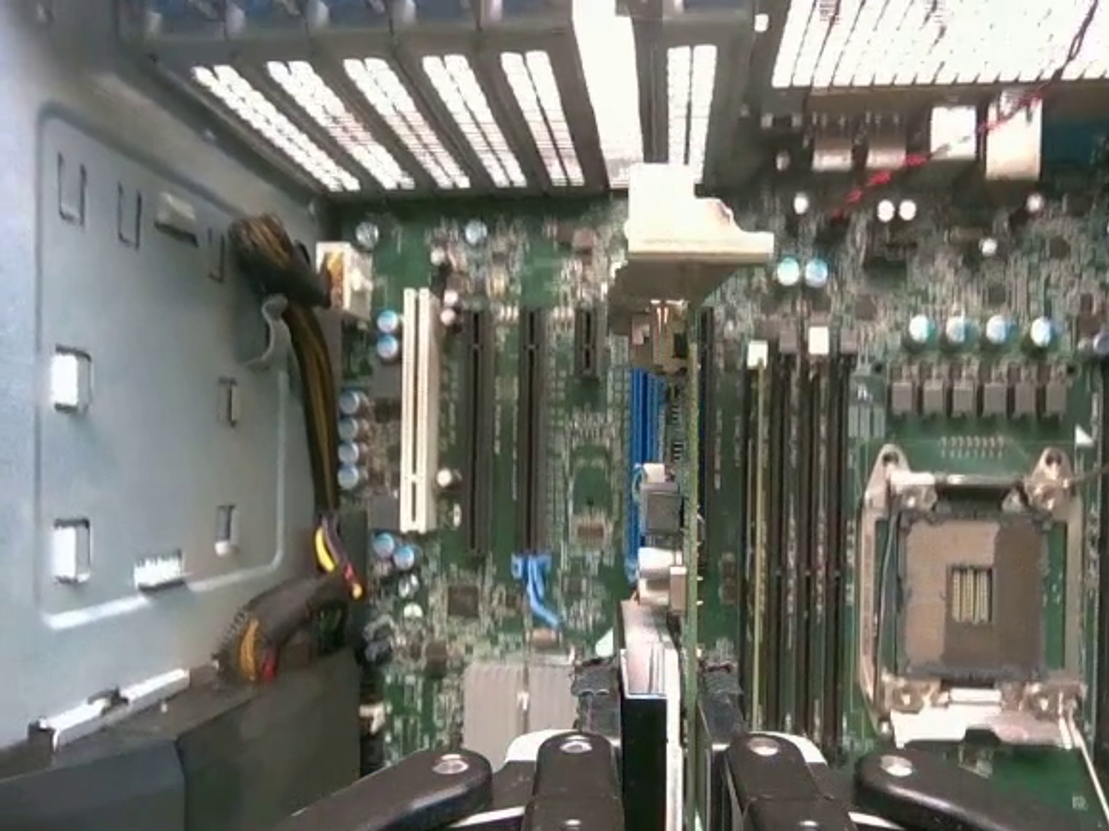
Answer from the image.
Q: Let me know whether the bare processor socket exceeds 5 in in width.
A: nope
Q: How far away from the viewer does the bare processor socket sit? Reply in plain English.
A: It's about 10.4 in away.
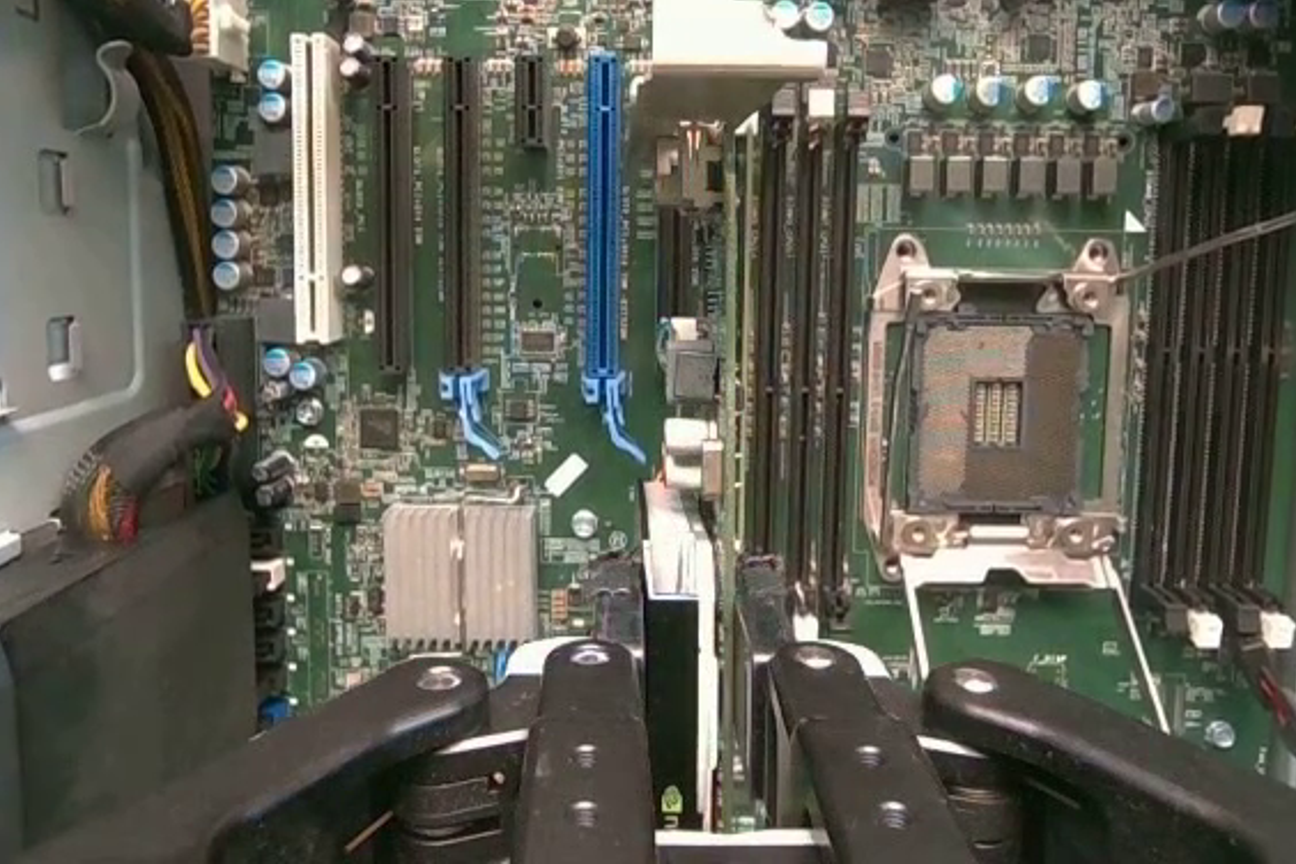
Q: How far away from the viewer does the bare processor socket sit? Reply in plain English.
A: It's about 10.5 in away.
